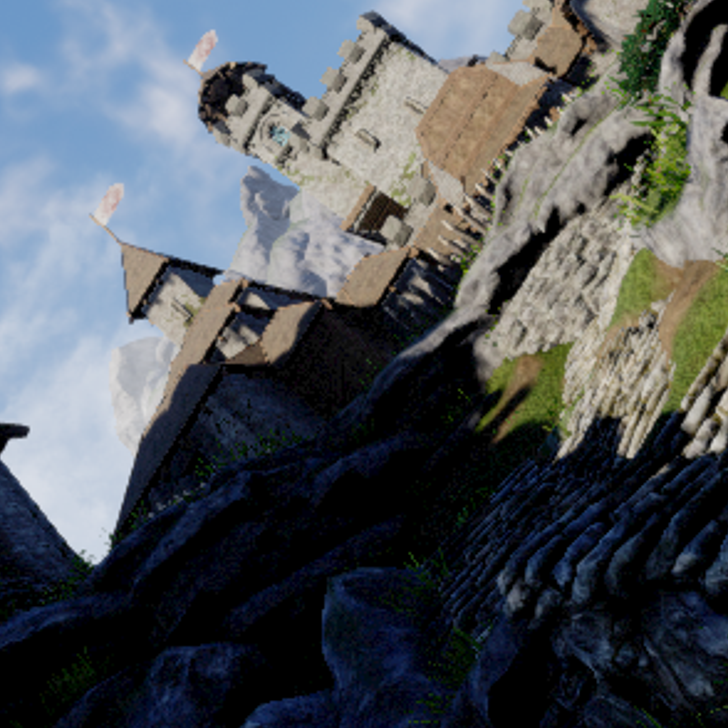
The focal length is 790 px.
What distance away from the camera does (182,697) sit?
14.4m

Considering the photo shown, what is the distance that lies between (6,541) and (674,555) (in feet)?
64.4

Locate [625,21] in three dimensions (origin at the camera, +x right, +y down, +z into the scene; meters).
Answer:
(9.82, -13.00, 27.29)

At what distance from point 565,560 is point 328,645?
6.74 metres

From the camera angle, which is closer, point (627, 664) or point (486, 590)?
point (627, 664)

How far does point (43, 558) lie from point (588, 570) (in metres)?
18.6

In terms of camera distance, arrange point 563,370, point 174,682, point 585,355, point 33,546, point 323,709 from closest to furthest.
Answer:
1. point 323,709
2. point 174,682
3. point 585,355
4. point 563,370
5. point 33,546

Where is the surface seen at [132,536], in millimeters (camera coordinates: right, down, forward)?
(-4443, 3338, 18344)

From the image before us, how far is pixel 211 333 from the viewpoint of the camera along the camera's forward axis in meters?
37.4

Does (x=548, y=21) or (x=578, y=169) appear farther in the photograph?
(x=548, y=21)

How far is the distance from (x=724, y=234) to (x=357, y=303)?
1005 inches

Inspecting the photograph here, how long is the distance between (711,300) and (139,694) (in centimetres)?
1138

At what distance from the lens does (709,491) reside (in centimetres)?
538

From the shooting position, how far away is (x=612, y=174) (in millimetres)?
18844

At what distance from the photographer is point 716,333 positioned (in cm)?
810

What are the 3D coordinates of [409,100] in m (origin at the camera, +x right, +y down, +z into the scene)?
(3.47, -19.27, 56.16)

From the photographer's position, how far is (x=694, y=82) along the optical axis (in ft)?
38.8

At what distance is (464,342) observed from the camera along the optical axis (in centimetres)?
2067

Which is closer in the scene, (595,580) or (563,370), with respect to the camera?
(595,580)

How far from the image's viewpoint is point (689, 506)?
5.28m

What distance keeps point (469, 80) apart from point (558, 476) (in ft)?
78.9

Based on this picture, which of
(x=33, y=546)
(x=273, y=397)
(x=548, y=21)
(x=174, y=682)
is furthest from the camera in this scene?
(x=548, y=21)

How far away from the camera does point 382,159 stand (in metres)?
57.4
